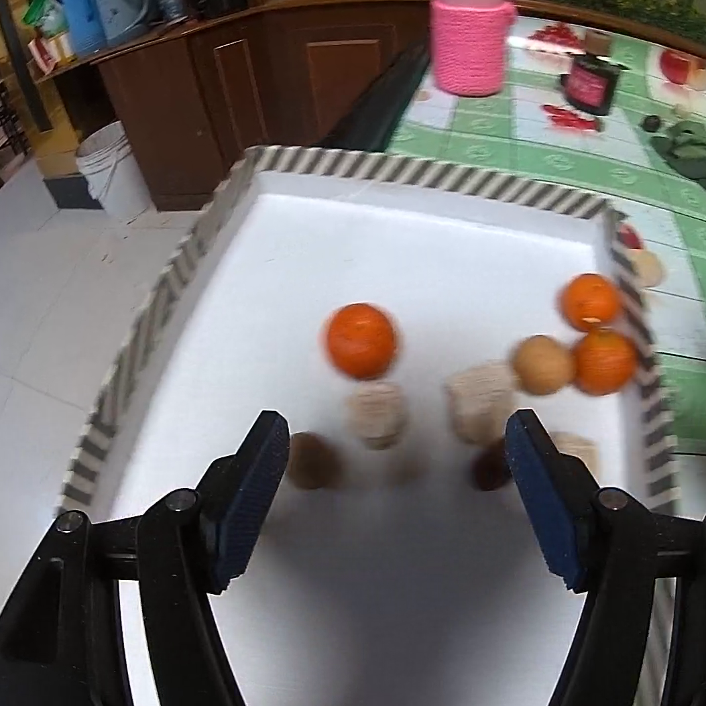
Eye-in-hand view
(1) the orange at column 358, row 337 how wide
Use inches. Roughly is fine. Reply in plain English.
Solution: Close to 1 inch.
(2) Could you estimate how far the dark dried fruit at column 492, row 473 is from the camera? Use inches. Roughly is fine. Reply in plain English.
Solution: 6 inches or so.
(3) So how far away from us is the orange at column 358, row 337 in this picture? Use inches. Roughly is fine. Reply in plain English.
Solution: Its depth is about 6 inches.
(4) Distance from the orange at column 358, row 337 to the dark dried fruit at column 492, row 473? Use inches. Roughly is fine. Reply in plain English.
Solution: Straight line: 3 inches.
